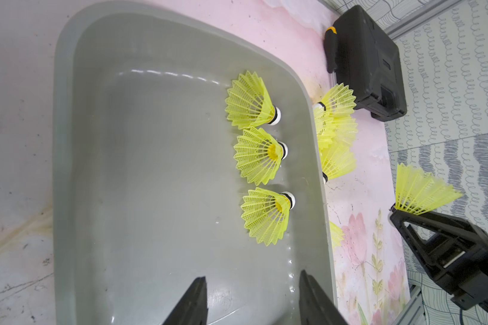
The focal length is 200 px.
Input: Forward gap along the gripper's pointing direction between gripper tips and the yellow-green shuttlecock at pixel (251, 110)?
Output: 20.2 centimetres along the approach axis.
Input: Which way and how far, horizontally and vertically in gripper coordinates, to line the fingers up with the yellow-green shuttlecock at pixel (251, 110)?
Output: The gripper should go 0.3 centimetres to the left and 4.1 centimetres up.
